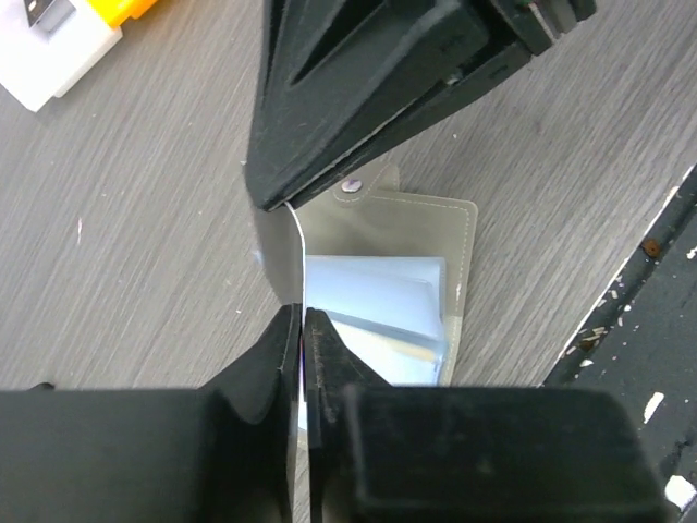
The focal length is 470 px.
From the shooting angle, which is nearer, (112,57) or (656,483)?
(656,483)

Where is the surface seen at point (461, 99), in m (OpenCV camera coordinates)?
(0.030, -0.044, 0.131)

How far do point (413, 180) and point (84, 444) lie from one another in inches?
10.36

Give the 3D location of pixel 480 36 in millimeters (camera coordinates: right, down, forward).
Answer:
(27, -46, 98)

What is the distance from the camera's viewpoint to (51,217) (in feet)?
1.415

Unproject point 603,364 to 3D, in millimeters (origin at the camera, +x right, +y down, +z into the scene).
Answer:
(116, 47, 225)

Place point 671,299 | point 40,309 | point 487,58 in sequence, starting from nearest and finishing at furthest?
1. point 487,58
2. point 671,299
3. point 40,309

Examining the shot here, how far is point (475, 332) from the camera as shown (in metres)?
0.251

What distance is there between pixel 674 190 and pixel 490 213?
0.263 feet

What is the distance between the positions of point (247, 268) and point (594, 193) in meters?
0.209

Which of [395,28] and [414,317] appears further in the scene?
[414,317]

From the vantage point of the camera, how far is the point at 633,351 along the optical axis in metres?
0.221

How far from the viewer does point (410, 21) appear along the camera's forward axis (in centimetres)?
9.7

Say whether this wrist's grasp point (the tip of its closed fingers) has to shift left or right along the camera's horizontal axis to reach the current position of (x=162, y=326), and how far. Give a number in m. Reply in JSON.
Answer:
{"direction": "left", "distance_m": 0.124}

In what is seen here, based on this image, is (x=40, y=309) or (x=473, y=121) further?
(x=40, y=309)

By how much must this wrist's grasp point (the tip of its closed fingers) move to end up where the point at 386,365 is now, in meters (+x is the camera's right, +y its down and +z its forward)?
(0.036, 0.038, 0.109)

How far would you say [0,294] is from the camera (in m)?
0.447

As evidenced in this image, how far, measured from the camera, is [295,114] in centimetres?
12.3

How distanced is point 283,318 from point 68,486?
0.104 metres

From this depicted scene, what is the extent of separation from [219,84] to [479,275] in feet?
0.822

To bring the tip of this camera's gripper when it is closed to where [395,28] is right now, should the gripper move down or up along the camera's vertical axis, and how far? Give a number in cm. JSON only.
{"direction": "up", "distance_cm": 6.8}

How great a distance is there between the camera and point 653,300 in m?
0.221

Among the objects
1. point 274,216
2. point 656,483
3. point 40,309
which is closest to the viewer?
point 656,483

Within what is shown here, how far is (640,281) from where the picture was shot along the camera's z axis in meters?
0.226

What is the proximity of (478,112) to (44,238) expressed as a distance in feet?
1.331

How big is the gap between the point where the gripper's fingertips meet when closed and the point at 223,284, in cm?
19.2

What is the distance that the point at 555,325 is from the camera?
236 millimetres
